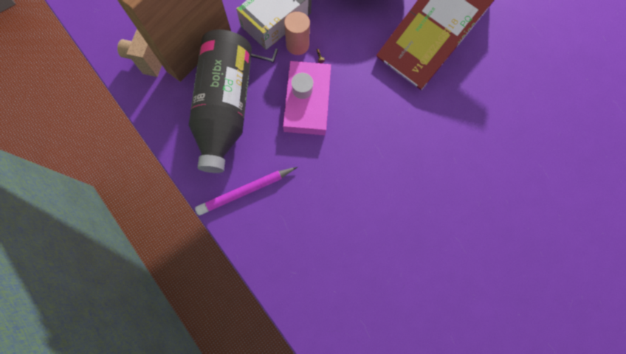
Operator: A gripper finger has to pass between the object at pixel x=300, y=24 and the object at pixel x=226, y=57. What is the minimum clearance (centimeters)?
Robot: around 4.9 cm
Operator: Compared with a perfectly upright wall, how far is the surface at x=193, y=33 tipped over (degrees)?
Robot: around 0°
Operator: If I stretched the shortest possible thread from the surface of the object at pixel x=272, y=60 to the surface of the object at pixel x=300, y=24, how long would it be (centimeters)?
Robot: around 1.2 cm
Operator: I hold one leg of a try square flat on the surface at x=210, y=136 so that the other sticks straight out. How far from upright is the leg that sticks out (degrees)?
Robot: around 30°
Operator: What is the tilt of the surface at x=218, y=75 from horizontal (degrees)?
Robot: around 6°
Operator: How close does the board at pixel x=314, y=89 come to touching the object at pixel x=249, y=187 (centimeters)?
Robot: around 4.8 cm
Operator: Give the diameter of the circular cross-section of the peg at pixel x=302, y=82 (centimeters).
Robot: around 2.8 cm
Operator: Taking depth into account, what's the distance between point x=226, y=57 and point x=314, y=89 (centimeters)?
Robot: around 11.6 cm
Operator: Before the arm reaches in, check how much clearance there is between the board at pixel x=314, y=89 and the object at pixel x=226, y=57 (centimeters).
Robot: around 4.9 cm
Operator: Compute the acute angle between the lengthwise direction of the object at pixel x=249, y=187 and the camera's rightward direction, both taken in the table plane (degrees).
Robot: around 25°
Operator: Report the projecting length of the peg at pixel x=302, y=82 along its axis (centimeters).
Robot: around 1.8 cm
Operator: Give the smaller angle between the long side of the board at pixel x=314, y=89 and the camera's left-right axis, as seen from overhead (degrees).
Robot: around 86°
